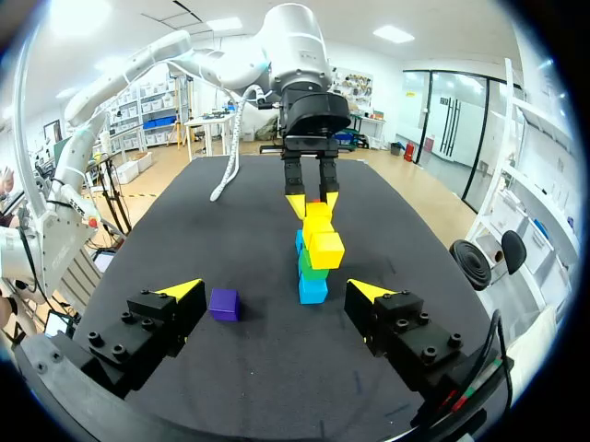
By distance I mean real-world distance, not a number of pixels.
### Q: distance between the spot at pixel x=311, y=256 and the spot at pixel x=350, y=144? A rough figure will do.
4.2m

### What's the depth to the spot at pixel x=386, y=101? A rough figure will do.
3.7m

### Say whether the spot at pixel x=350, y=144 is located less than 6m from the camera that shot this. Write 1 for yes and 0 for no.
1

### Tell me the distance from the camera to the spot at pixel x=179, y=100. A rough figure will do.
3.2m

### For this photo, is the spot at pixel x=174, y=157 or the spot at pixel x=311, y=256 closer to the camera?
the spot at pixel x=311, y=256

